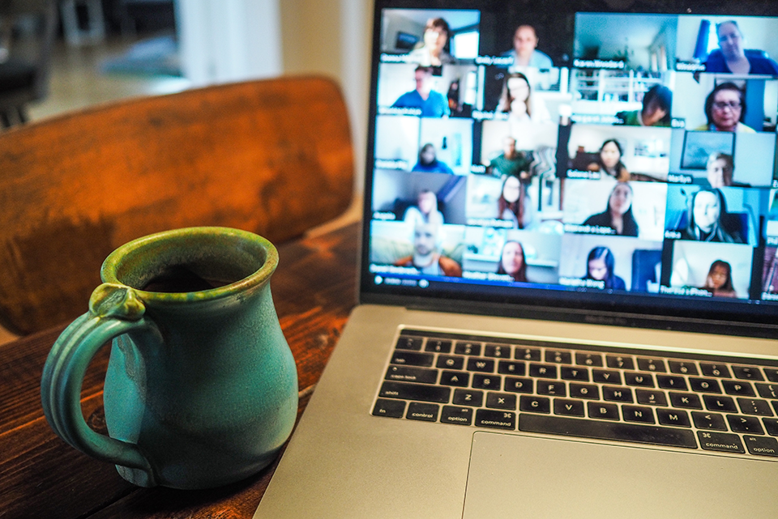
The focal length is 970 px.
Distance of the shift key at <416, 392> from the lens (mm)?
528 millimetres
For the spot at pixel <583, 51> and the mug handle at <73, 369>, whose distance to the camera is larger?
the spot at pixel <583, 51>
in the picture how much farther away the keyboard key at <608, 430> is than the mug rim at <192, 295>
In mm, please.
75 millimetres
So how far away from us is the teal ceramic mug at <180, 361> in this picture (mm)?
435 millimetres
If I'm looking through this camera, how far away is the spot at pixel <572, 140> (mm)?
585 millimetres
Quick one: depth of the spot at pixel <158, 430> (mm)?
440 millimetres
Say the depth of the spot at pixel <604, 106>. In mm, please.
578 millimetres
